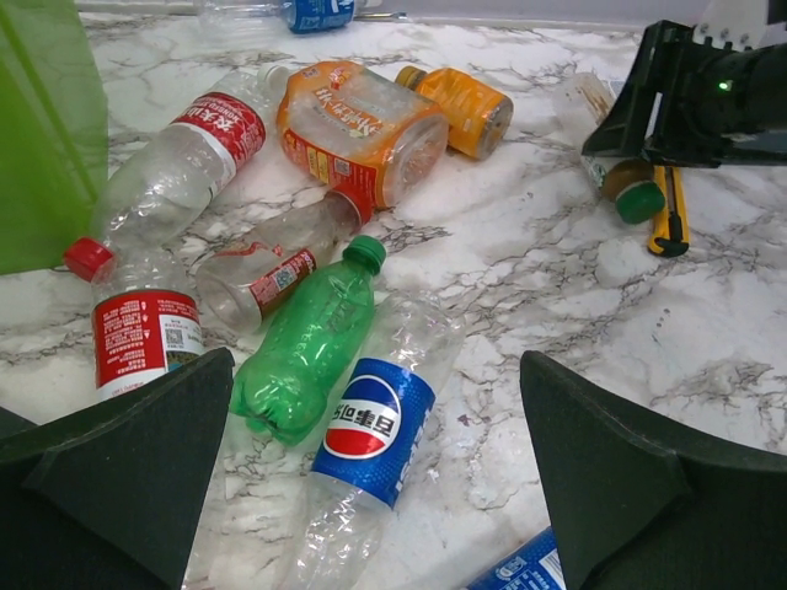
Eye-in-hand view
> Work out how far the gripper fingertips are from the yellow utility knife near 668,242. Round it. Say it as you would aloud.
Forty-one centimetres.
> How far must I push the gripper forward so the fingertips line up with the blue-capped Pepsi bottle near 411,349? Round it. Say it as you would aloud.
Nine centimetres.
